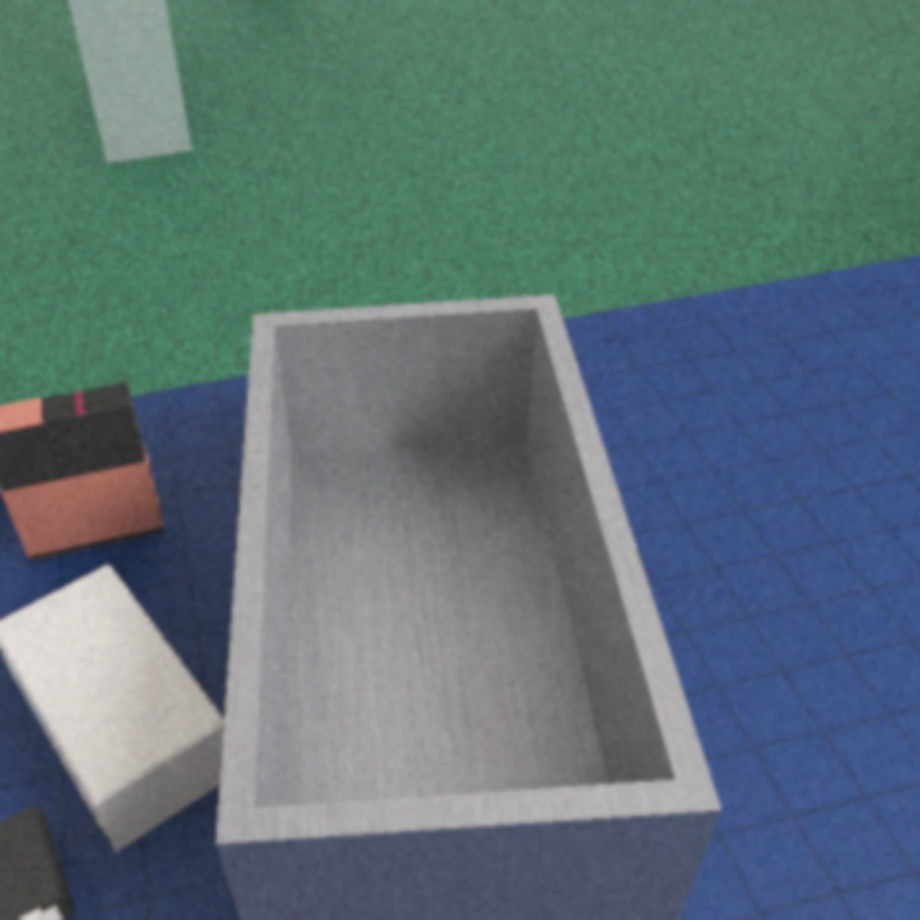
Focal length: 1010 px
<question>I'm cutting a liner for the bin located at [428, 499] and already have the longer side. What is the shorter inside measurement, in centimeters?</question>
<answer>8.6</answer>
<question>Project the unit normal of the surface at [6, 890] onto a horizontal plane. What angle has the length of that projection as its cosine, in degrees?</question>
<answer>89</answer>
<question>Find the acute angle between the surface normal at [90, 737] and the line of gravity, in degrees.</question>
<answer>0</answer>
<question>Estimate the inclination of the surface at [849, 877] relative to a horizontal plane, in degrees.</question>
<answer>0</answer>
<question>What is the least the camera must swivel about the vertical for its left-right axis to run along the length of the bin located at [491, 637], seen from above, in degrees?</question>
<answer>84</answer>
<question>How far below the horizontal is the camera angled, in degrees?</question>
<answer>43</answer>
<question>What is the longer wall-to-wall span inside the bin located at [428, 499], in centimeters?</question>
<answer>17.1</answer>
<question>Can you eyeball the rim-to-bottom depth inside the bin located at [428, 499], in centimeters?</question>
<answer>5.8</answer>
